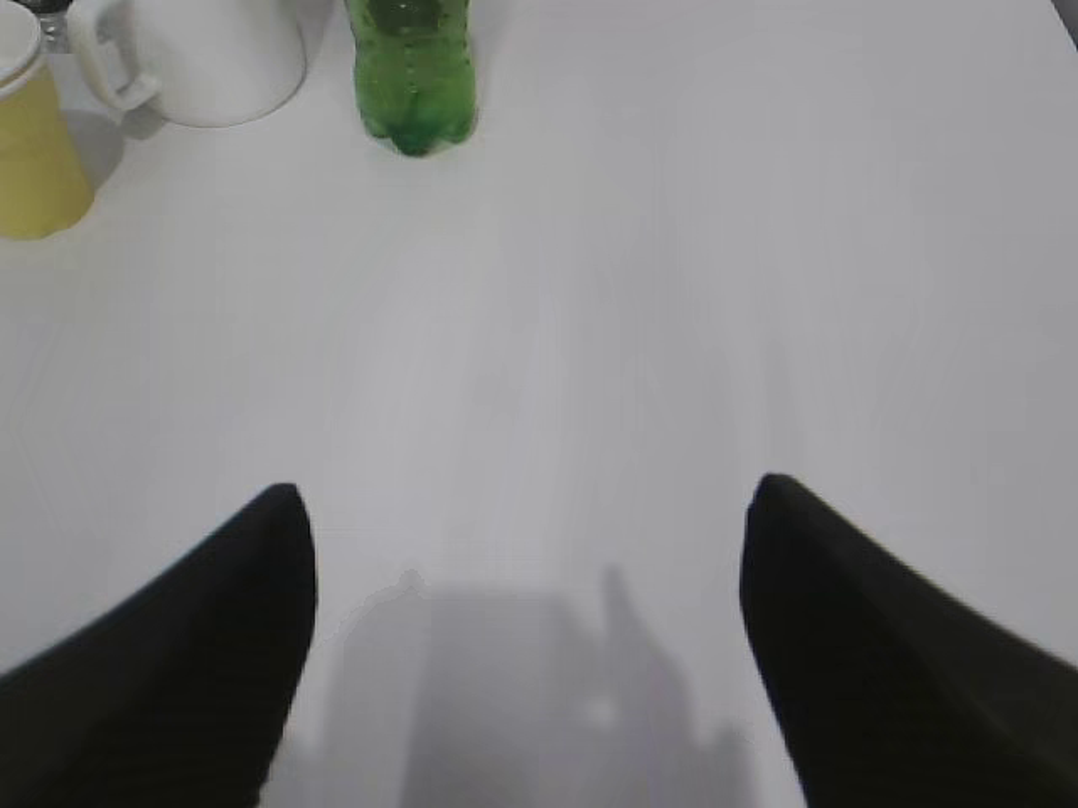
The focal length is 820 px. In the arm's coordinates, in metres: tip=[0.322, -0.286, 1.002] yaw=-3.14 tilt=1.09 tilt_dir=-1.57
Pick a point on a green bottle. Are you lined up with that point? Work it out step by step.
Green bottle: pixel (413, 54)
Where the gripper would land if lowered straight down: (530, 784)
Error right in the image ≈ -0.047 m
Error up in the image ≈ 0.270 m
Image right, in the arm's axes = (cos(yaw), sin(yaw)) = (cos(-3.14), sin(-3.14)) = (-1.000, -0.002)
Image up, in the arm's axes = (-sin(yaw), cos(yaw)) = (0.002, -1.000)
Move = error right × image right + error up × image up = -0.047 × (-1.000, -0.002) + 0.270 × (0.002, -1.000) = (0.048, -0.270) m
Target = tip + move = (0.322, -0.286) + (0.048, -0.270) = (0.370, -0.556) m
Length of the move = √(0.048² + (-0.270)²) = 0.274 m
Lined up (within 0.02 m)? 0.274 ≥ 0.02, so no
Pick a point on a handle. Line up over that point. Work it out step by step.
Handle: pixel (88, 46)
Where the gripper would land if lowered straight down: (530, 784)
Error right in the image ≈ -0.173 m
Error up in the image ≈ 0.255 m
Image right, in the arm's axes = (cos(yaw), sin(yaw)) = (cos(-3.14), sin(-3.14)) = (-1.000, -0.002)
Image up, in the arm's axes = (-sin(yaw), cos(yaw)) = (0.002, -1.000)
Move = error right × image right + error up × image up = -0.173 × (-1.000, -0.002) + 0.255 × (0.002, -1.000) = (0.174, -0.255) m
Target = tip + move = (0.322, -0.286) + (0.174, -0.255) = (0.496, -0.541) m
Length of the move = √(0.174² + (-0.255)²) = 0.309 m
Lined up already (within 0.02 m)? 0.309 ≥ 0.02, so no
